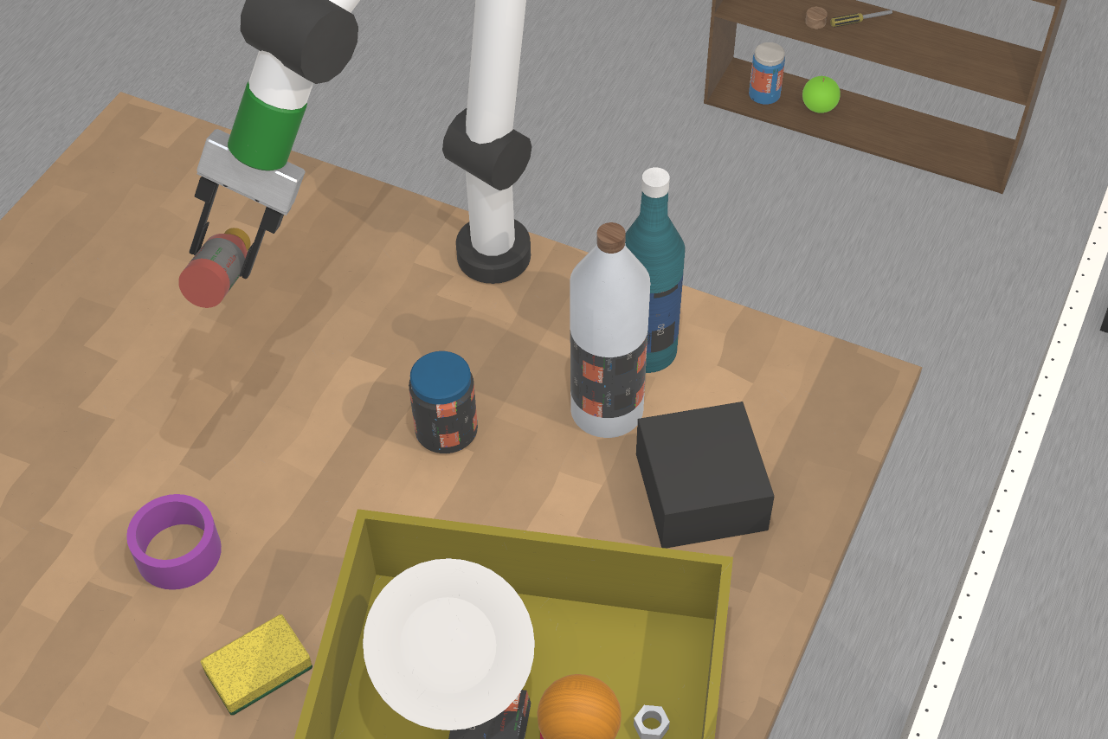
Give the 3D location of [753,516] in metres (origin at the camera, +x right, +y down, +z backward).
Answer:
(0.223, 0.164, -1.764)

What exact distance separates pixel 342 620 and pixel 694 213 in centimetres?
185.6

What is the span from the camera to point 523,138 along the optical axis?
1875 mm

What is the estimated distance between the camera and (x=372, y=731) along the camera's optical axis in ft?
5.41

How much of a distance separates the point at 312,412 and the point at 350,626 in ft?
1.11

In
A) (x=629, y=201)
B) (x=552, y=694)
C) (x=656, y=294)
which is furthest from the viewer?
(x=629, y=201)

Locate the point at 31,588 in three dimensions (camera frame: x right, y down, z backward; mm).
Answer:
(-583, 245, -1761)

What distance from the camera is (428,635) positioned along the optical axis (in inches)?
63.11

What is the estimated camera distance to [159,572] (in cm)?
173.0

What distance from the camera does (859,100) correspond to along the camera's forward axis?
3498 millimetres

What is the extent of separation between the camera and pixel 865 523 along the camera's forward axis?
2833 millimetres

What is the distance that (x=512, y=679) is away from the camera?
159.2 centimetres

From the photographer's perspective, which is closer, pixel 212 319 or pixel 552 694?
pixel 552 694

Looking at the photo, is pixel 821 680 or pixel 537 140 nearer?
pixel 821 680

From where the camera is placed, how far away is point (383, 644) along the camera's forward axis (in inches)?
62.42

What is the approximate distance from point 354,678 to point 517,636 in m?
0.20

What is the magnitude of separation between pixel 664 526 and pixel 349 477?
38.0cm
